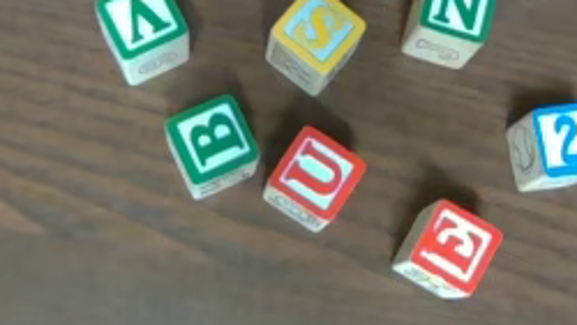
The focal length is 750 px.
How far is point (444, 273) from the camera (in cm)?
29.8
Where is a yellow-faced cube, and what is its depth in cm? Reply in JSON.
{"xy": [317, 31], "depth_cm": 31.1}
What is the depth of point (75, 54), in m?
0.335
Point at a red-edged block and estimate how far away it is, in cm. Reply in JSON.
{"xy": [317, 176], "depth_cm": 30.1}
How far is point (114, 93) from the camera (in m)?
0.333
